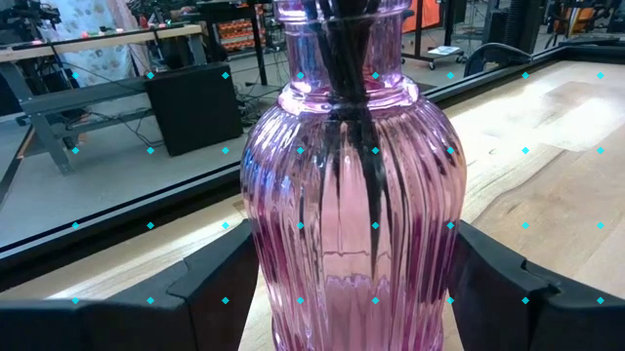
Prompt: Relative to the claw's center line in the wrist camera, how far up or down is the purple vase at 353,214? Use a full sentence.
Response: Looking through the wrist camera, the vertical separation between the gripper's forward line and the purple vase at 353,214 is 0.022 m up.

